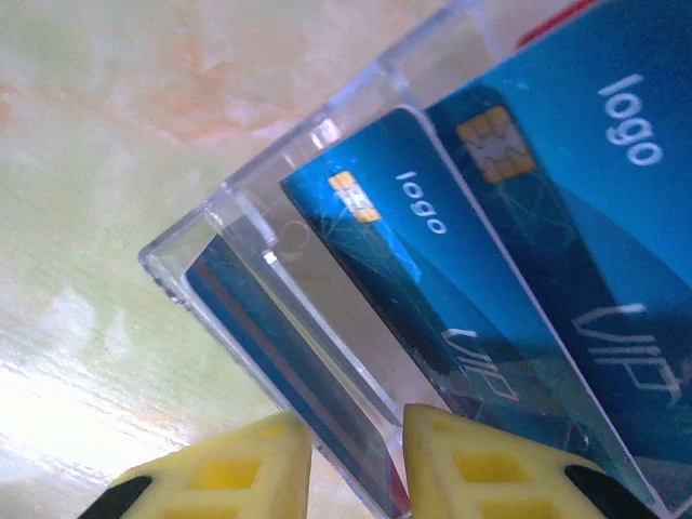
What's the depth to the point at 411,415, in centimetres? Somewhere near 8.4 centimetres.
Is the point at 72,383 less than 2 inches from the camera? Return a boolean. False
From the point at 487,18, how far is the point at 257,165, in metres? I'd say 0.084 metres.
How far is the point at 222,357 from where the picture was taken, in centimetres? 12.8 centimetres or so.
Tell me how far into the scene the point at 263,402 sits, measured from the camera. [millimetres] Depth: 133 millimetres.
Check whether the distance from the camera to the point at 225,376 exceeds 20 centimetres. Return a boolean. False
